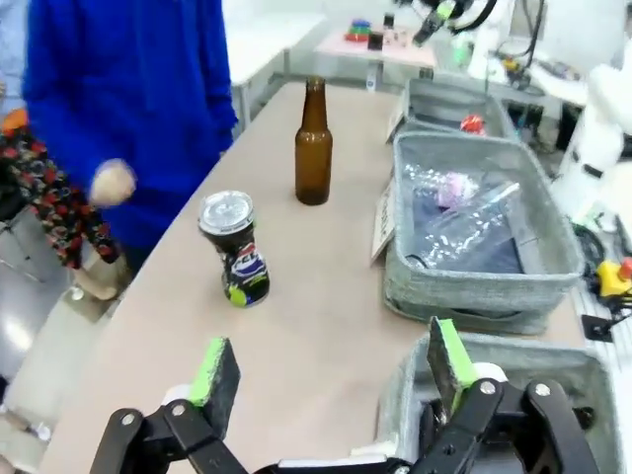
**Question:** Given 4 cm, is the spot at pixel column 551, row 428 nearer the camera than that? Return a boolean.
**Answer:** false

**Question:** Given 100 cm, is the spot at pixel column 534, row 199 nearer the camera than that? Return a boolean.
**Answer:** true

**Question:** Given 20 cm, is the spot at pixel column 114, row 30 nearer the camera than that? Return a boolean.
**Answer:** false

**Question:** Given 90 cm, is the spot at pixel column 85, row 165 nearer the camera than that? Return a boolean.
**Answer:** true

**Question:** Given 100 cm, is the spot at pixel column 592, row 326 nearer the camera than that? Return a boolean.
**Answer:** true

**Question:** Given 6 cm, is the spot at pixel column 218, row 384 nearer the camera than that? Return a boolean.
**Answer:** false

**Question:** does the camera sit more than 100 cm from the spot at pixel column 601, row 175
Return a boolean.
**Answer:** false

